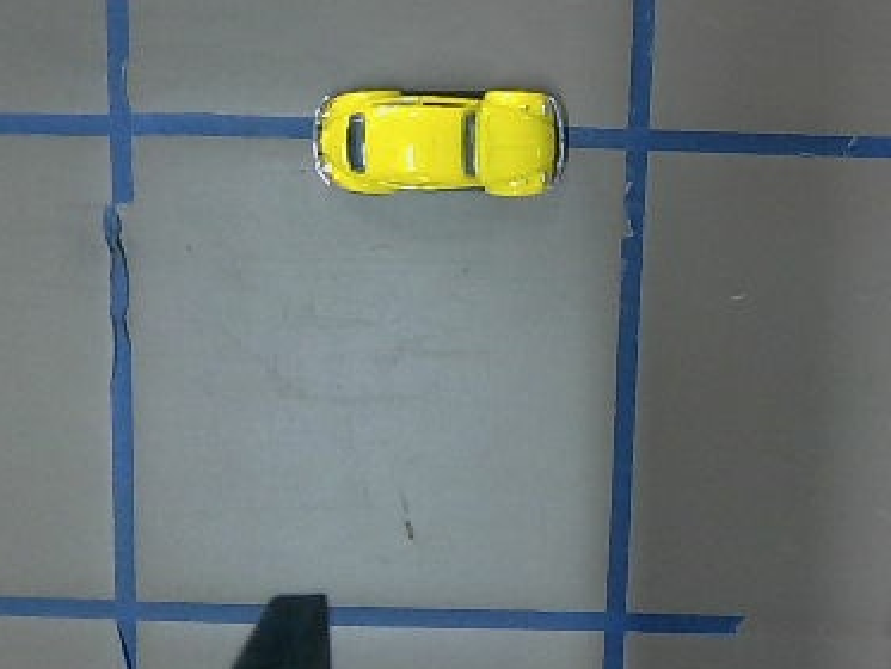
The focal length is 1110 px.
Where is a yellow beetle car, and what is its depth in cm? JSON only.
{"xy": [383, 142], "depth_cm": 48.1}
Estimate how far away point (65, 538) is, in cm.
53.9
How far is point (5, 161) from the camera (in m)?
0.516
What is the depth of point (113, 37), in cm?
51.1
